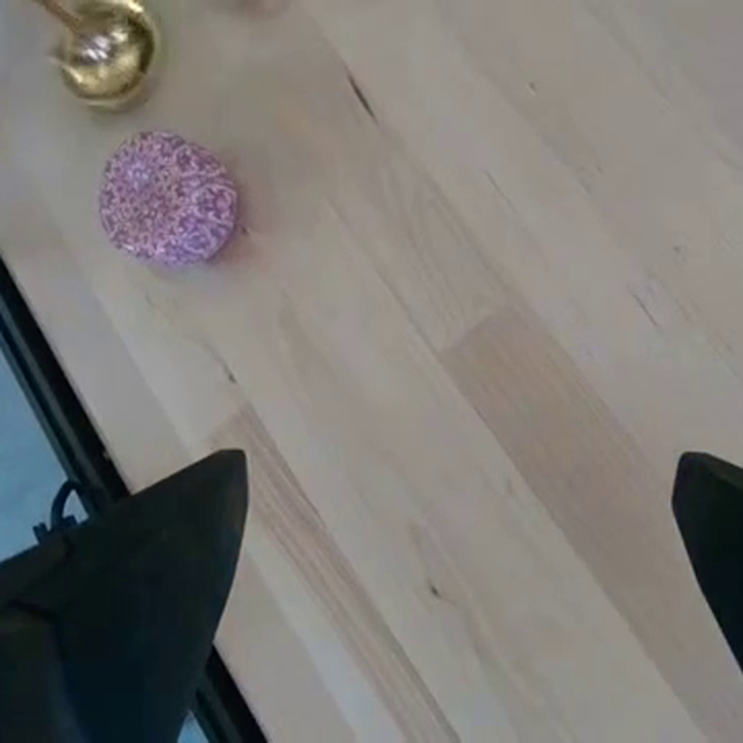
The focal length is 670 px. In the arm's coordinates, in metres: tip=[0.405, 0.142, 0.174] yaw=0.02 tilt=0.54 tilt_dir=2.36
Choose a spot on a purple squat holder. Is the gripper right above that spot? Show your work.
Purple squat holder: pixel (168, 203)
Where the gripper would land: (602, 422)
Offset right in the picture: about -0.188 m
Offset up in the picture: about 0.100 m
Picture right, in the arm's axes = (cos(yaw), sin(yaw)) = (cos(0.02), sin(0.02)) = (1.000, 0.020)
Picture up, in the arm's axes = (-sin(yaw), cos(yaw)) = (-0.020, 1.000)
Move = offset right * picture right + offset up * picture up = -0.188 * (1.000, 0.020) + 0.100 * (-0.020, 1.000) = (-0.190, 0.096) m
New position = tip + move = (0.405, 0.142) + (-0.190, 0.096) = (0.215, 0.238) m
Length of the move = sqrt((-0.190)^2 + 0.096^2) = 0.213 m
Lined up (within 0.02 m)? 0.213 >= 0.02, so no
